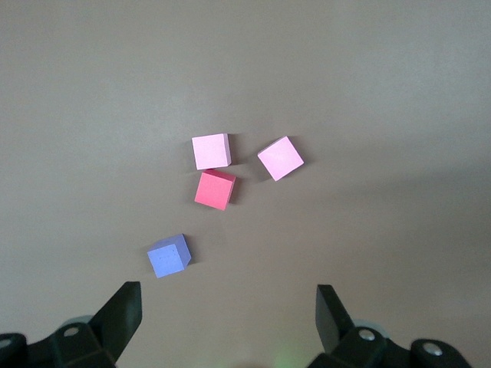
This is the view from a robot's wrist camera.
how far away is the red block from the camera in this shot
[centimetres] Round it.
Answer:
About 56 cm
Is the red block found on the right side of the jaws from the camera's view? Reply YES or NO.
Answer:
NO
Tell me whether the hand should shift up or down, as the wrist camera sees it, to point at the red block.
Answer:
Up
